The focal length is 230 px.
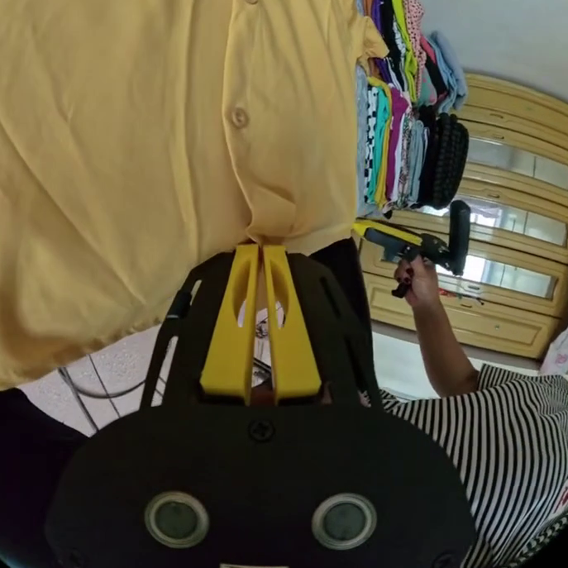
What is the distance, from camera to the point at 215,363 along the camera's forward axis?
70 mm

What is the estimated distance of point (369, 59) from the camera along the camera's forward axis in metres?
0.478

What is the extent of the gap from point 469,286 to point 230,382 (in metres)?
1.922

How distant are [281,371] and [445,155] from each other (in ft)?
3.595

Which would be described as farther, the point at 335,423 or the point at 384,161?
the point at 384,161

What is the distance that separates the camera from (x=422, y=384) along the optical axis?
171.2 cm

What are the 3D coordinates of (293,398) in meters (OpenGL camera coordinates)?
(0.003, -0.034, -0.067)

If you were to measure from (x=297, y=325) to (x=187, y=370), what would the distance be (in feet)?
0.132

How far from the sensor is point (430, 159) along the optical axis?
2.632 ft

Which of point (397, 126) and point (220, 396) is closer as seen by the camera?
point (220, 396)

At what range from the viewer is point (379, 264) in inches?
66.82

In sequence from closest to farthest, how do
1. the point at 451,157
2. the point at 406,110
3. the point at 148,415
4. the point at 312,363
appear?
the point at 148,415
the point at 312,363
the point at 406,110
the point at 451,157

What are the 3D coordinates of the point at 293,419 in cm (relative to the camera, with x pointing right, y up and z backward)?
(0.3, -3.4, -5.4)

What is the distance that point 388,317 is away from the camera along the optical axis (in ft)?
5.939

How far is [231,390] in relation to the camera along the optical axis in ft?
0.210

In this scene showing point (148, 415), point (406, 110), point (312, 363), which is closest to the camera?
point (148, 415)

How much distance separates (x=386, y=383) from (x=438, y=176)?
5.671 feet

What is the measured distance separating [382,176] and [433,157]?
1.534 feet

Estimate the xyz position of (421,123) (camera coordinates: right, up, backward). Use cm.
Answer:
(63.2, 67.7, -77.6)

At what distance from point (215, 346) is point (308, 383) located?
3.2cm

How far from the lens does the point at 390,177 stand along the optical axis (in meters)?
0.588

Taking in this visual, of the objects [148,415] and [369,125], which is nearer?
[148,415]

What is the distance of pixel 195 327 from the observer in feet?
0.256
